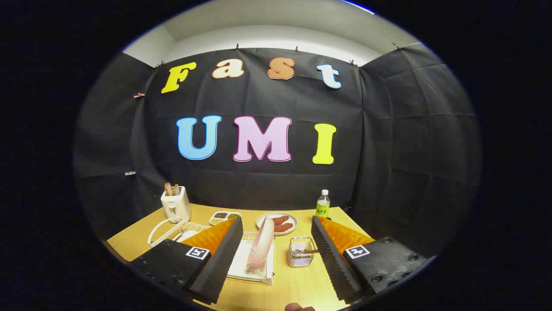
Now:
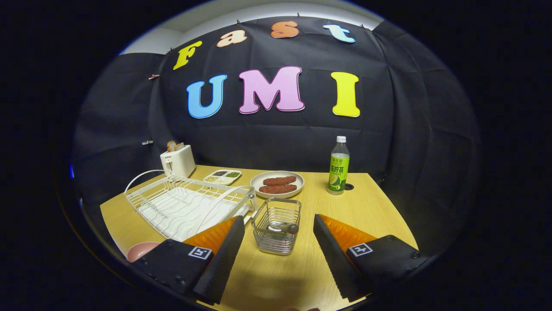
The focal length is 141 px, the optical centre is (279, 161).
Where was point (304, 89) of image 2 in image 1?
[291, 140]
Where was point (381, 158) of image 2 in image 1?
[348, 192]
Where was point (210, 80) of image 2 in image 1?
[203, 119]
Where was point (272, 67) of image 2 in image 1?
[266, 116]
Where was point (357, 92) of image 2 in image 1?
[333, 141]
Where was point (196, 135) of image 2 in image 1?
[186, 175]
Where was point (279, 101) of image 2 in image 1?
[270, 152]
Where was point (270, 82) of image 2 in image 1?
[263, 132]
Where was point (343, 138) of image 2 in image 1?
[326, 191]
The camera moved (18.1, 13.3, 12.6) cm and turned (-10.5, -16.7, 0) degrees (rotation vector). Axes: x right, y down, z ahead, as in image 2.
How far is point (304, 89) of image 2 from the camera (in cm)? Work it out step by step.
Match in image 1: (291, 140)
Lens distortion: too large to triangulate
Estimated depth ≈ 62.9 cm
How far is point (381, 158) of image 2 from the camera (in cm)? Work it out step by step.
Match in image 1: (348, 192)
Lens distortion: too large to triangulate
Estimated depth ≈ 70.2 cm
